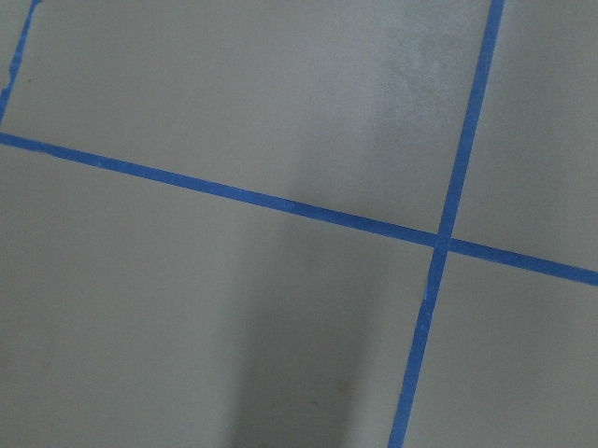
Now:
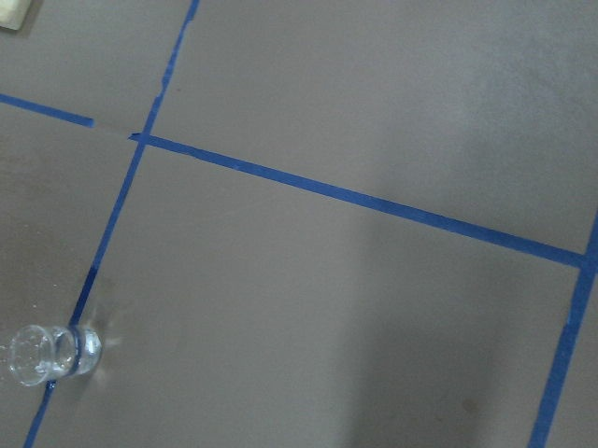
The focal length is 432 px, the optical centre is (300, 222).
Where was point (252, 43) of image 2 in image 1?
[110, 29]
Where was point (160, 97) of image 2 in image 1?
[8, 89]
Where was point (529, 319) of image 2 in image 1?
[392, 299]
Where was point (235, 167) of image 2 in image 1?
[98, 164]
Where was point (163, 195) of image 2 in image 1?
[19, 198]
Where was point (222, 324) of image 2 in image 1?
[93, 333]
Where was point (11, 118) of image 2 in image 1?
out of view
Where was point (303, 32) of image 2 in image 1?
[164, 18]
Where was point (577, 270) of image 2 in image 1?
[432, 248]
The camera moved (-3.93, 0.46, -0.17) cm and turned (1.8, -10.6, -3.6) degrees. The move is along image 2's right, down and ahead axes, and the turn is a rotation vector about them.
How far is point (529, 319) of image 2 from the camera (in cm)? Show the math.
In image 1: (392, 299)
Lens distortion: small
With the camera's turn undone = (392, 299) rotated by (-1.8, 10.6, 3.6) degrees = (475, 327)
Parallax in x = 475 - 529 = -54 px
Pixels from centre = 475 - 300 = 175 px
Depth = (focal length × move right - pixels from centre × move ahead) / parallax = (432 × (-3.93) - 175 × (-0.17)) / (-54) = (-1697.76 - (-29.75)) / (-54) = -1668.01 / (-54) = 30.9 cm
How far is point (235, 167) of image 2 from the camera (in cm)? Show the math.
In image 1: (98, 164)
Lens distortion: small
With the camera's turn undone = (98, 164) rotated by (-1.8, 10.6, 3.6) degrees = (192, 172)
Parallax in x = 192 - 235 = -43 px
Pixels from centre = 192 - 300 = -108 px
Depth = (focal length × move right - pixels from centre × move ahead) / parallax = (432 × (-3.93) - (-108) × (-0.17)) / (-43) = (-1697.76 - 18.36) / (-43) = -1716.12 / (-43) = 39.9 cm
